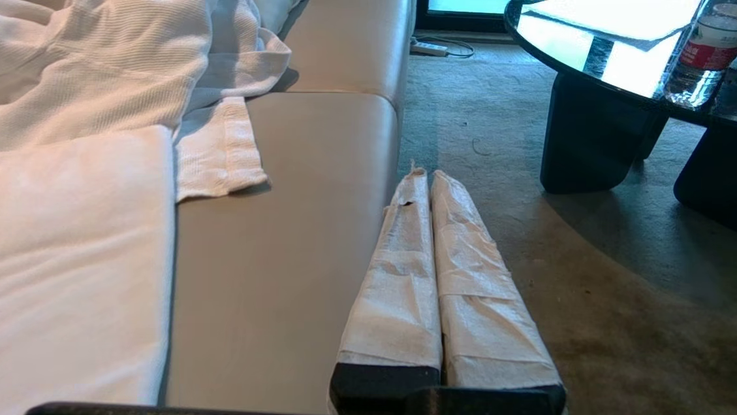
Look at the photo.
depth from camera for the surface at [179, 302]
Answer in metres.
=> 0.367 m.
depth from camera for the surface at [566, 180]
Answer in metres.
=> 1.109 m.
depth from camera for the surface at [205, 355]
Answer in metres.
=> 0.333 m.
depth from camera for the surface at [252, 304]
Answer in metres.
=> 0.370 m.
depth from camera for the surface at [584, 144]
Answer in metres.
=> 1.026 m.
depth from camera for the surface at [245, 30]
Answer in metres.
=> 0.680 m.
